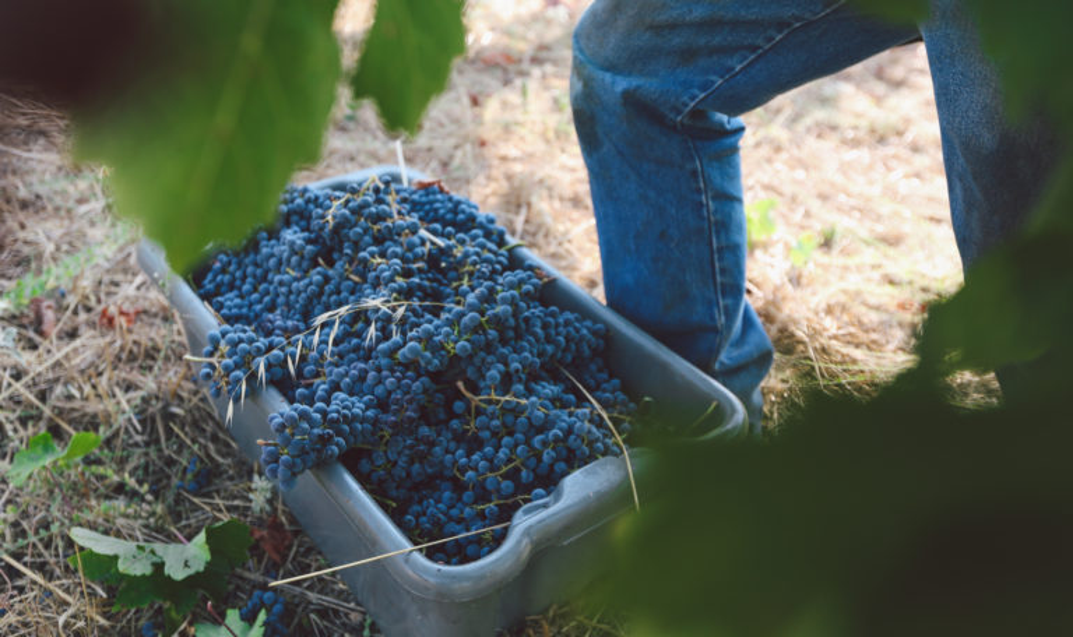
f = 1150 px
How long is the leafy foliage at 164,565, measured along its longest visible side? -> around 19 centimetres
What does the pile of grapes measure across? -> around 39 centimetres
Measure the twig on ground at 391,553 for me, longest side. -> around 24 centimetres
